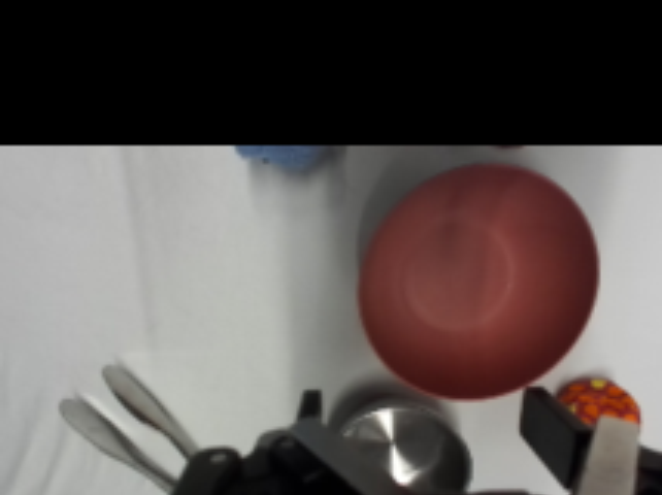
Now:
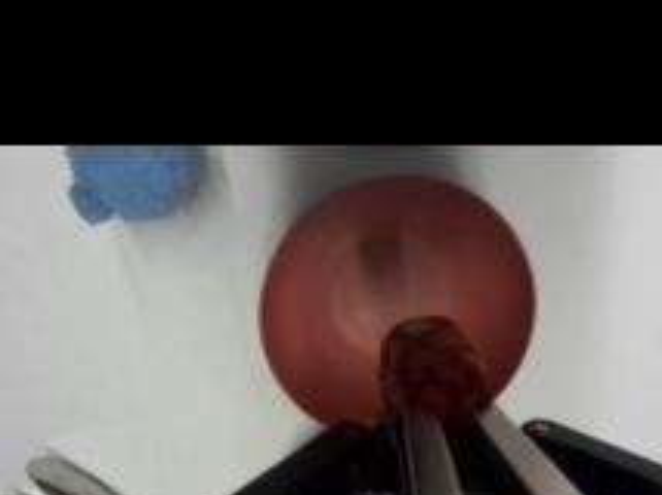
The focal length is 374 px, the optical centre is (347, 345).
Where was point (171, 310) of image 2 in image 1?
[267, 253]
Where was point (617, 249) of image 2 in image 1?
[659, 270]
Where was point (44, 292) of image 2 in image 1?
[161, 215]
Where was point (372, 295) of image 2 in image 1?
[445, 271]
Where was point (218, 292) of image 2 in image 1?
[312, 244]
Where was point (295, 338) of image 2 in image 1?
[377, 294]
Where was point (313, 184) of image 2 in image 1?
[418, 166]
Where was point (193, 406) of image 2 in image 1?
[262, 344]
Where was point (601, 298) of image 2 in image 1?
[638, 312]
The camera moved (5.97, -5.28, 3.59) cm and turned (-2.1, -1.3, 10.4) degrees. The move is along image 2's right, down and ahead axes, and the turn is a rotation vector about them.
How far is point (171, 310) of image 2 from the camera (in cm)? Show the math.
Match in image 1: (267, 253)
Lens distortion: small
Without the rotation = (267, 253) rotated by (2.1, 1.3, -10.4) degrees = (259, 254)
Shift in x = 259 − 171 = 88 px
Pixels from centre = 259 − 347 = -88 px
Depth = (focal length × move right − pixels from centre × move ahead) / shift = (374 × 5.97 − (-88) × 3.59) / 88 = (2232.78 − (-315.92)) / 88 = 2548.7 / 88 = 29.0 cm
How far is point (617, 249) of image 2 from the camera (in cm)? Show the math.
Match in image 1: (659, 270)
Lens distortion: small
Without the rotation = (659, 270) rotated by (2.1, 1.3, -10.4) degrees = (657, 196)
Shift in y = 196 − 249 = -53 px
Pixels from centre = 196 − 345 = -149 px
Depth = (focal length × move down − pixels from centre × move ahead) / shift = (374 × (-5.28) − (-149) × 3.59) / (-53) = (-1974.72 − (-534.91)) / (-53) = -1439.81 / (-53) = 27.2 cm
